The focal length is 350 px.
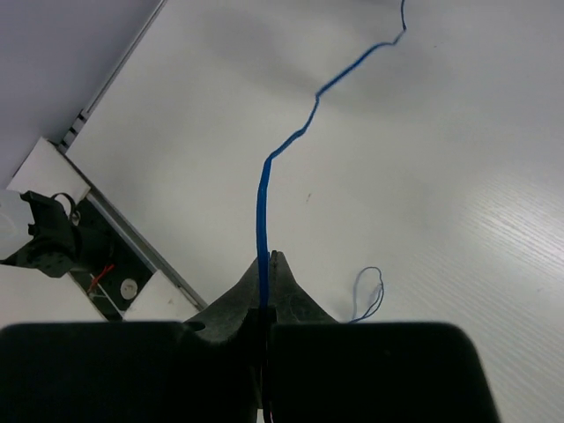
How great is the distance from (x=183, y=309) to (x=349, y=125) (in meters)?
0.313

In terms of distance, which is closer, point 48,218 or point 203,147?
point 48,218

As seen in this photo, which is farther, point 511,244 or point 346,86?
point 346,86

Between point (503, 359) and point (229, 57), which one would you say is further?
point (229, 57)

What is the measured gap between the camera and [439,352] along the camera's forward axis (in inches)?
1.24

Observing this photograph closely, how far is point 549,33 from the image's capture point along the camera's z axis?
0.359 meters

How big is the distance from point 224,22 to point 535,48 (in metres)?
0.413

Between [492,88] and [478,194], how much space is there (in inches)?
4.64

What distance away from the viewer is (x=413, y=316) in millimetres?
354

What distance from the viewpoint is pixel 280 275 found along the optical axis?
0.369 ft

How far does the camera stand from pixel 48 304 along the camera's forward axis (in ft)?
1.805

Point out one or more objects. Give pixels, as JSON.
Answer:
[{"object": "cord", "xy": [262, 221]}]

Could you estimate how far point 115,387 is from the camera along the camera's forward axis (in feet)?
0.098

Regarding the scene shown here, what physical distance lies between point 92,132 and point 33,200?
234 mm

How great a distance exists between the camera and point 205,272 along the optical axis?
1.495 ft

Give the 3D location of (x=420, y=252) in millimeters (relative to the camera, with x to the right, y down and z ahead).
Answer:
(143, 40, 364)

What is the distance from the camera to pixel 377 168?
399mm

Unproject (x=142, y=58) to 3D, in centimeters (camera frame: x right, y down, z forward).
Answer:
(-24.0, -26.4, 58.7)
